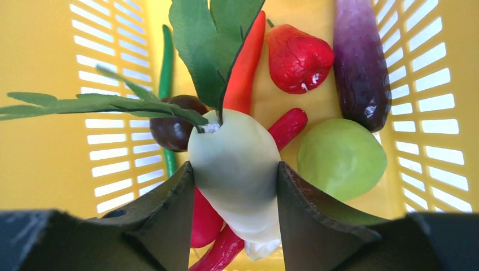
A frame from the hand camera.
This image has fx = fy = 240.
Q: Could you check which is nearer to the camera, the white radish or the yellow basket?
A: the white radish
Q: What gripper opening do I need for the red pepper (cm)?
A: 6.0 centimetres
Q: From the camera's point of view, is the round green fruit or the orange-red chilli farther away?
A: the orange-red chilli
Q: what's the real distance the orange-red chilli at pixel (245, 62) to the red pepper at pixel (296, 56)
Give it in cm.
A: 5.7 centimetres
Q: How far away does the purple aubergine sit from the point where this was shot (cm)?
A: 21.1 centimetres
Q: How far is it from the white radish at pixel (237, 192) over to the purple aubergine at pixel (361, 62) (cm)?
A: 16.4 centimetres
